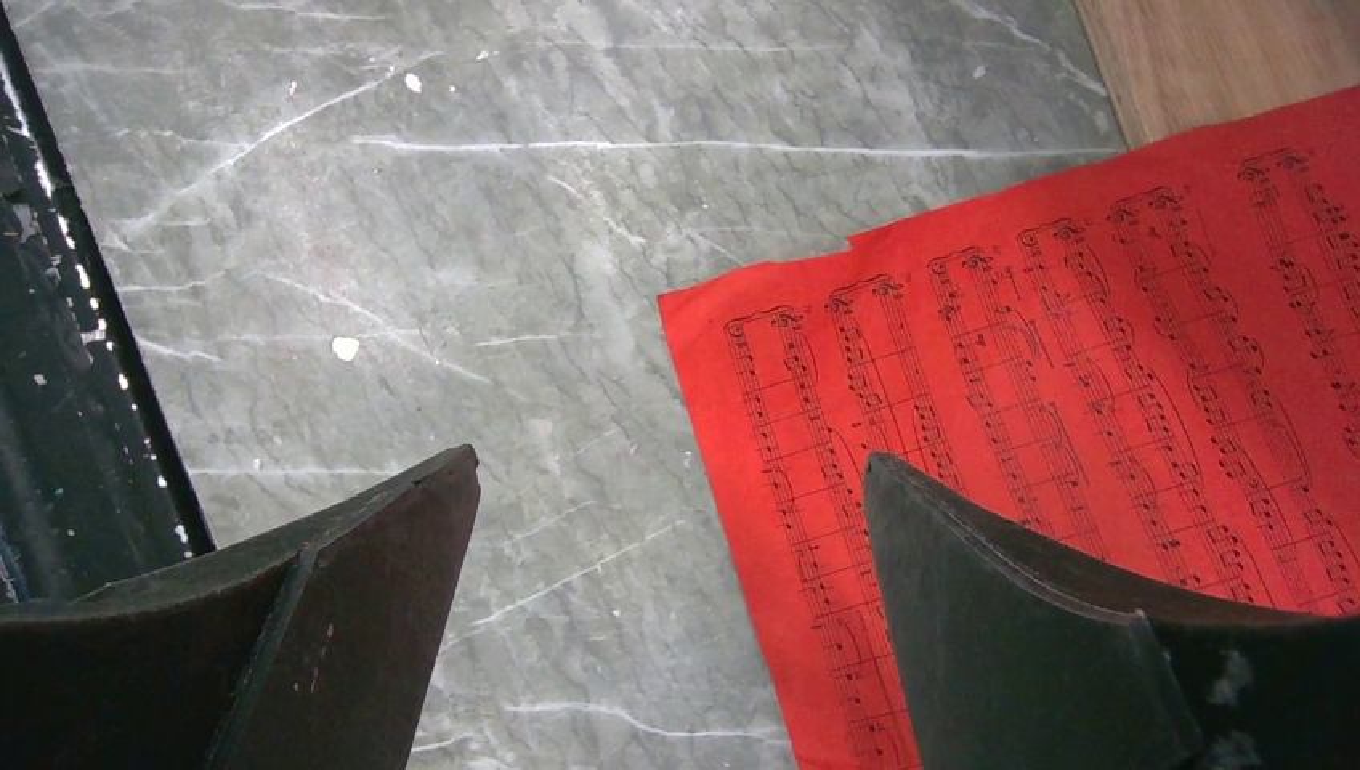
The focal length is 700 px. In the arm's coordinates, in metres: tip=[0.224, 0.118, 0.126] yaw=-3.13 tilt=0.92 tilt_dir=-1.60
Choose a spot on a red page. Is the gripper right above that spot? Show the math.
Red page: at (1078, 337)
Where the gripper would land: (665, 446)
Offset right in the image: about 0.157 m
Offset up in the image: about 0.040 m
Image right, in the arm's axes = (cos(yaw), sin(yaw)) = (cos(-3.13), sin(-3.13)) = (-1.000, -0.012)
Image up, in the arm's axes = (-sin(yaw), cos(yaw)) = (0.012, -1.000)
Move = offset right * image right + offset up * image up = 0.157 * (-1.000, -0.012) + 0.040 * (0.012, -1.000) = (-0.157, -0.042) m
New position = tip + move = (0.224, 0.118) + (-0.157, -0.042) = (0.067, 0.076) m
Length of the move = sqrt((-0.157)^2 + (-0.042)^2) = 0.163 m
Lined up (within 0.02 m)? 0.163 >= 0.02, so no
